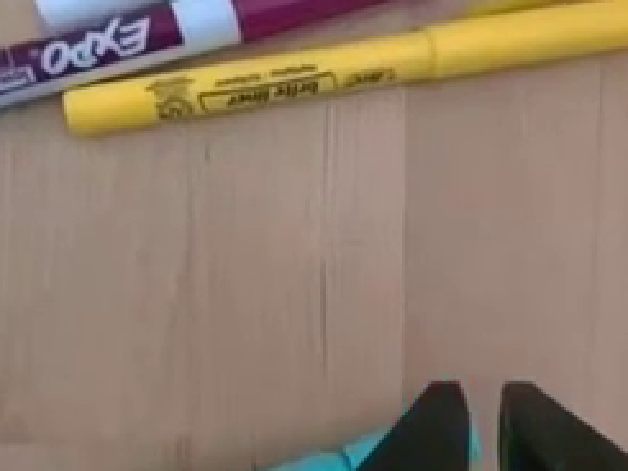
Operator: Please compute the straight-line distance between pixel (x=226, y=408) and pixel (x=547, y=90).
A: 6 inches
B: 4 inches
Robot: B
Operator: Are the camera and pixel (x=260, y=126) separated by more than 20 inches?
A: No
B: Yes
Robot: A
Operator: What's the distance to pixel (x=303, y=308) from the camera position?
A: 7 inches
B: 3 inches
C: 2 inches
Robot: A
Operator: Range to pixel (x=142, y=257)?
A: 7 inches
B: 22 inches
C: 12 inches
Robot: A
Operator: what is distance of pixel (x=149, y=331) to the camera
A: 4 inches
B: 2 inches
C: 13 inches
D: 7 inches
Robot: D
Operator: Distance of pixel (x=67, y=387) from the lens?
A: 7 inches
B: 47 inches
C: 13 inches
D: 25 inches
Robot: A
